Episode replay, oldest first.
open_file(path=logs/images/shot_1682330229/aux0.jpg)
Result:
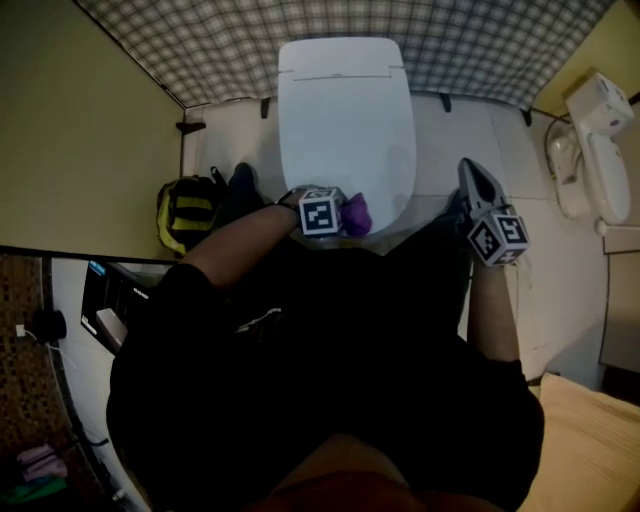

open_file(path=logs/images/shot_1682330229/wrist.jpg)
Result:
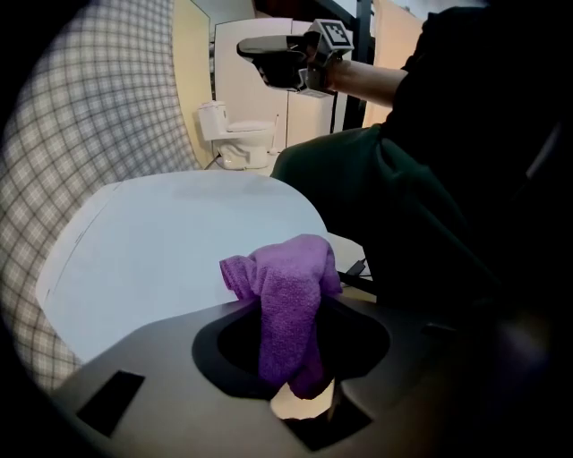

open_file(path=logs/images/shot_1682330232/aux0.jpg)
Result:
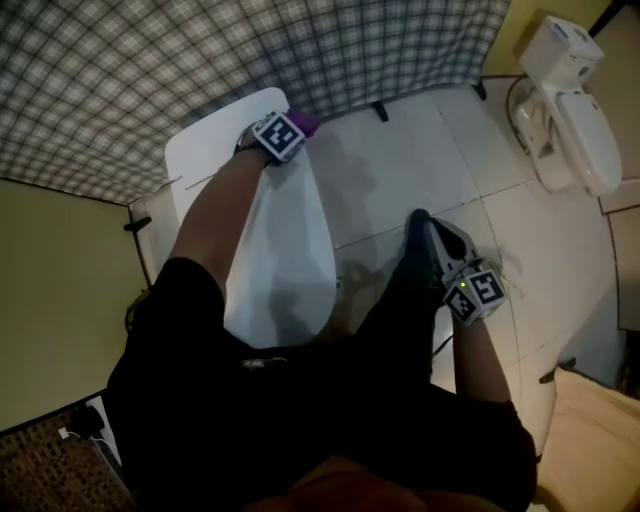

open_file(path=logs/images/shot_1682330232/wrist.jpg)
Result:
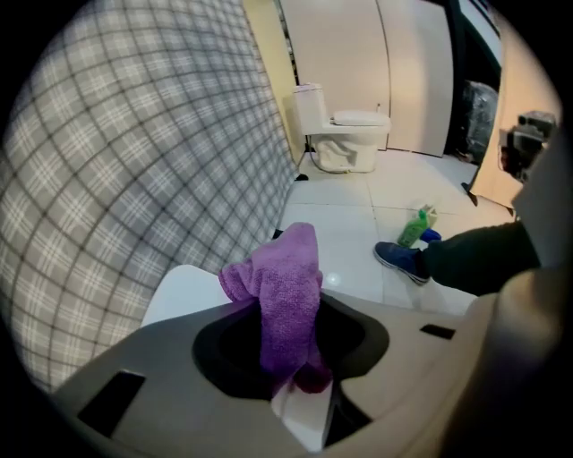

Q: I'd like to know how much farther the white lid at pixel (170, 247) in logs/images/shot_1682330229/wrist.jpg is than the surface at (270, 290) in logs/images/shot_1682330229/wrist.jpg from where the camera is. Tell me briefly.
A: 5.2 cm farther.
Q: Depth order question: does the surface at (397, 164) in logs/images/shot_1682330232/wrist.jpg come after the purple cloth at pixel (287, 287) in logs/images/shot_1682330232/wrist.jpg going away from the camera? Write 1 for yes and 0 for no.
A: 1
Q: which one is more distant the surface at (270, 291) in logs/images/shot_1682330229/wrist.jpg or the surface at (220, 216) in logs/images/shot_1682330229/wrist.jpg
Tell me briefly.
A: The surface at (220, 216) in logs/images/shot_1682330229/wrist.jpg is deeper.
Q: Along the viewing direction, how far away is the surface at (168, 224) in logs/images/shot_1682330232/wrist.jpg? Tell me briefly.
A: About 22.0 cm from the camera.
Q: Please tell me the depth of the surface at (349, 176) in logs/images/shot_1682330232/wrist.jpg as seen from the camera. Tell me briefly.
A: It's about 80.8 cm away.
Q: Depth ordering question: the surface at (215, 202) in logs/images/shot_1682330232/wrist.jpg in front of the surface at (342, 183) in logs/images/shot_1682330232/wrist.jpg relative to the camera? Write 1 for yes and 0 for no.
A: 1
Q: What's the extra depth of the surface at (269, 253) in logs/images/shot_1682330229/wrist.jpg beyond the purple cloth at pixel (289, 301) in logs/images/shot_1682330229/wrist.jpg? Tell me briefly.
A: My estimate is 2.2 cm.
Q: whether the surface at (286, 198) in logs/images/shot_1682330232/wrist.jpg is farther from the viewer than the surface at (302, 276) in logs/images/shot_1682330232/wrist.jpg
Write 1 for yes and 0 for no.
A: 1
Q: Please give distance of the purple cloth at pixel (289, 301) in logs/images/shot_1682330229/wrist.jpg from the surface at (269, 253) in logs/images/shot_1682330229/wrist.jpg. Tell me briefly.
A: That's roughly 3.7 cm.
